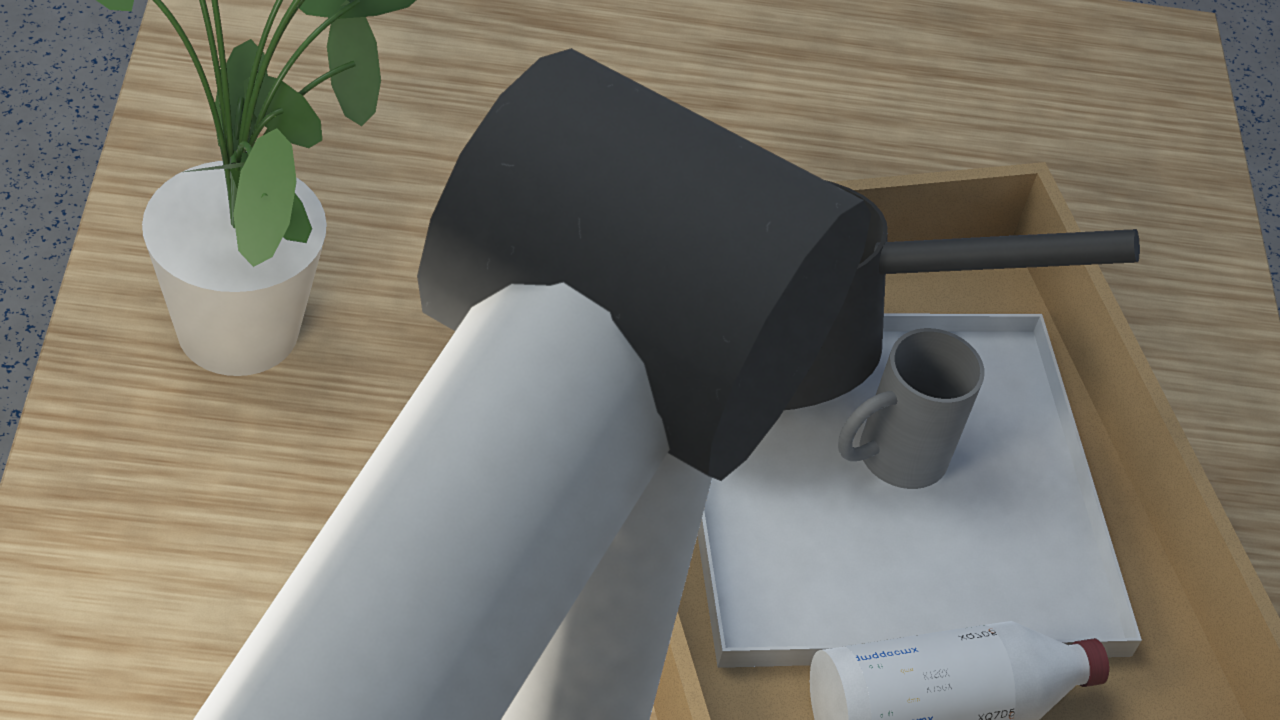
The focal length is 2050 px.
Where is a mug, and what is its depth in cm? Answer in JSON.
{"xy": [911, 420], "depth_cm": 139.0}
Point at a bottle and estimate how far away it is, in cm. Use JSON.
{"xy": [954, 675], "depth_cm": 127.3}
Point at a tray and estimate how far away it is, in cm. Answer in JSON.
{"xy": [919, 551], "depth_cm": 141.0}
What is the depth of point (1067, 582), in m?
1.410
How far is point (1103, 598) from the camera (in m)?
1.405
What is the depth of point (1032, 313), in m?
1.573
